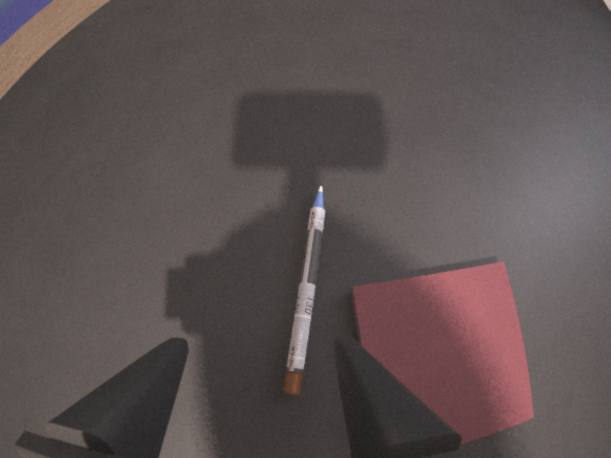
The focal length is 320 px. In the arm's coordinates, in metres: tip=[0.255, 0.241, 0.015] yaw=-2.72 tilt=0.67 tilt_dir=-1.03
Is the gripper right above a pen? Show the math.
Pen: at (305, 299)
Where the gripper would land if it went straight down: (277, 353)
Offset right in the picture: about 0.015 m
Offset up in the picture: about 0.025 m
Picture right, in the arm's axes = (cos(yaw), sin(yaw)) = (cos(-2.72), sin(-2.72)) = (-0.912, -0.409)
Picture up, in the arm's axes = (-sin(yaw), cos(yaw)) = (0.409, -0.912)
Move = offset right * picture right + offset up * picture up = 0.015 * (-0.912, -0.409) + 0.025 * (0.409, -0.912) = (-0.003, -0.029) m
New position = tip + move = (0.255, 0.241) + (-0.003, -0.029) = (0.252, 0.212) m
Distance to move = sqrt((-0.003)^2 + (-0.029)^2) = 0.029 m
Lined up (within 0.02 m)? 0.029 >= 0.02, so no
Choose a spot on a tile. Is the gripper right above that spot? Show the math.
Tile: at (452, 344)
Where the gripper would land if it went straight down: (277, 353)
Offset right in the picture: about 0.084 m
Offset up in the picture: about -0.003 m
Picture right, in the arm's axes = (cos(yaw), sin(yaw)) = (cos(-2.72), sin(-2.72)) = (-0.912, -0.409)
Picture up, in the arm's axes = (-sin(yaw), cos(yaw)) = (0.409, -0.912)
Move = offset right * picture right + offset up * picture up = 0.084 * (-0.912, -0.409) + (-0.003) * (0.409, -0.912) = (-0.078, -0.032) m
New position = tip + move = (0.255, 0.241) + (-0.078, -0.032) = (0.177, 0.209) m
Distance to move = sqrt((-0.078)^2 + (-0.032)^2) = 0.084 m
Lined up (within 0.02 m)? 0.084 >= 0.02, so no
